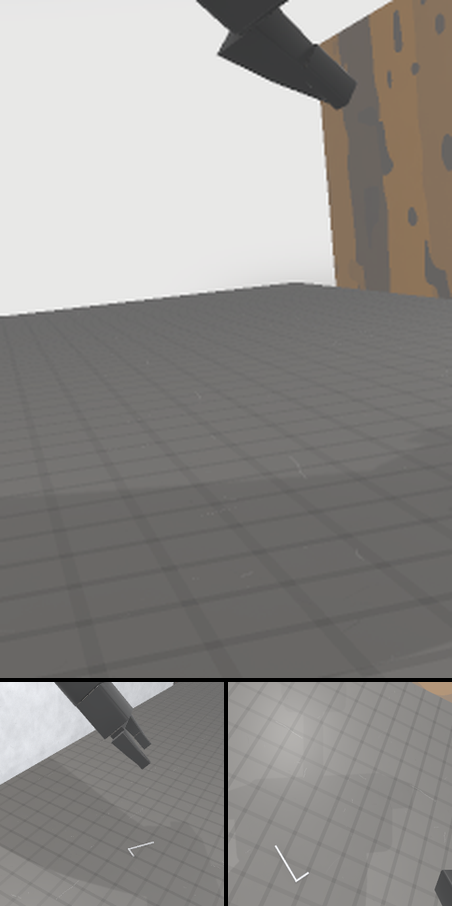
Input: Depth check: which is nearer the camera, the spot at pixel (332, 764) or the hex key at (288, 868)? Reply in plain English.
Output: Of the spot at pixel (332, 764) and the hex key at (288, 868), the lower depth value goes to the hex key at (288, 868).
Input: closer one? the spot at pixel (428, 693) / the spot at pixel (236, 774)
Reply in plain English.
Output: Looking at the spot at pixel (428, 693) and the spot at pixel (236, 774), what sits nearer the lens is the spot at pixel (236, 774).
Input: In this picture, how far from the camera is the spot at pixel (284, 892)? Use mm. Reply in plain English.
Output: From the look of it, the spot at pixel (284, 892) is 284 millimeters from the camera.
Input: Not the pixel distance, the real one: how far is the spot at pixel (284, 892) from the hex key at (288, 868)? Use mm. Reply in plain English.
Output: From the spot at pixel (284, 892) to the hex key at (288, 868) it is 32 millimeters.
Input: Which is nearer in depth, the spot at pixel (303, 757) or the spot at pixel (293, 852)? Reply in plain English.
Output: Depth-wise, of the spot at pixel (303, 757) and the spot at pixel (293, 852), the nearer is the spot at pixel (293, 852).
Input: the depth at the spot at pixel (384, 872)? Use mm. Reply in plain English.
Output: Seen from the camera, the spot at pixel (384, 872) lies at a depth of 328 millimeters.
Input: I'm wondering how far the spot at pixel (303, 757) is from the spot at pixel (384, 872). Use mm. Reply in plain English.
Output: Between the spot at pixel (384, 872) and the spot at pixel (303, 757), the distance is 218 millimeters.
